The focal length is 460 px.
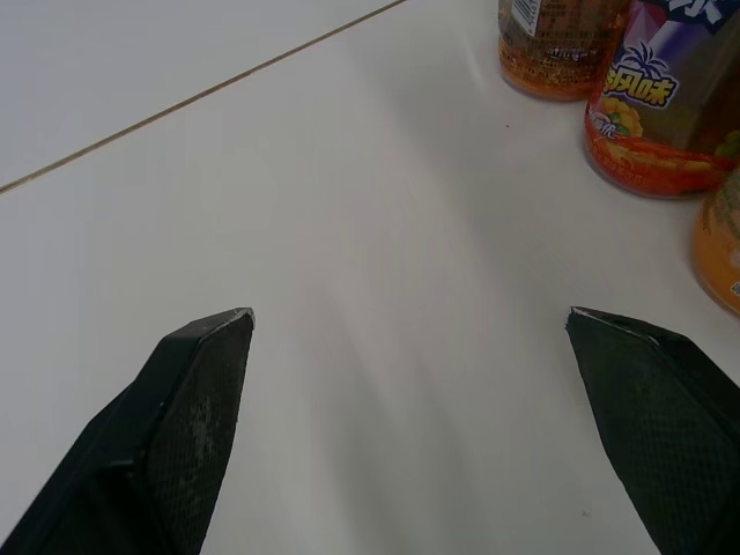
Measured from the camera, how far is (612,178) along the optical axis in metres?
0.181

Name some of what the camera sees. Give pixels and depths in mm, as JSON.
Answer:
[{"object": "bottle labels", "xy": [659, 115], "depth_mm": 149}]

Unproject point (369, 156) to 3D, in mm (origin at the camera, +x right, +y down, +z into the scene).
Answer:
(-1, -57, 214)

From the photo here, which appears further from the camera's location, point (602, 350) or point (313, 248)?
point (313, 248)

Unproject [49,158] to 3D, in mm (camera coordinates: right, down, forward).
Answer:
(-181, -67, 250)

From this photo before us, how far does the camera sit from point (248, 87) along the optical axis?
0.814 feet

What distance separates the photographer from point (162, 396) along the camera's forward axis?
0.063m

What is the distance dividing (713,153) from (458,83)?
11.7 centimetres

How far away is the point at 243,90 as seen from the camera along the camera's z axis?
248 mm

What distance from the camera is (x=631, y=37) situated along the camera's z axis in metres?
0.139

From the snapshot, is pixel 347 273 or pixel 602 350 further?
pixel 347 273

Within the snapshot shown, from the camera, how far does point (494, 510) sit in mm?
139

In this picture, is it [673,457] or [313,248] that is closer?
[673,457]

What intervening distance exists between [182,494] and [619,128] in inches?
6.96

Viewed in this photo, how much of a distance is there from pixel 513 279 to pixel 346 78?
142 millimetres

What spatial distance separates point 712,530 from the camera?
60mm

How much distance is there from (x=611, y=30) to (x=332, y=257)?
141mm

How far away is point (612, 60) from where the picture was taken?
0.153m
